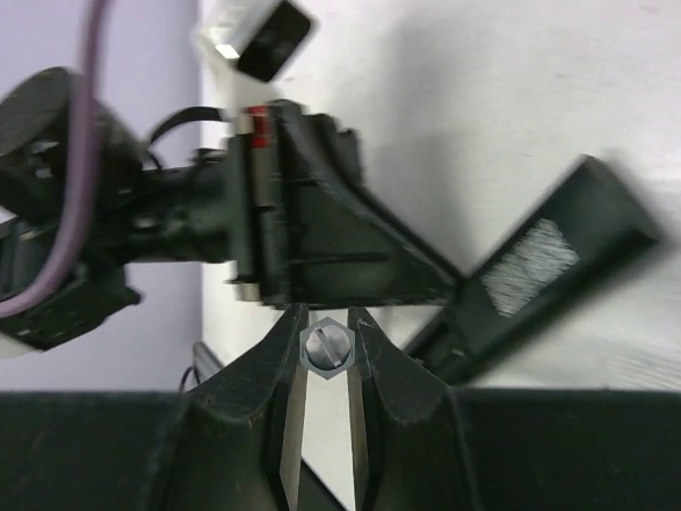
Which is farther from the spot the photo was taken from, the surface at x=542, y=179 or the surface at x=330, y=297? The surface at x=330, y=297
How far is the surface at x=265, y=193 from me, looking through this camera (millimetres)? 219 millimeters
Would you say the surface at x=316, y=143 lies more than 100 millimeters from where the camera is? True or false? True
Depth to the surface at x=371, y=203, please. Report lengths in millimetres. 228 millimeters
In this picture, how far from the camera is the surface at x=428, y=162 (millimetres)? 251 millimeters
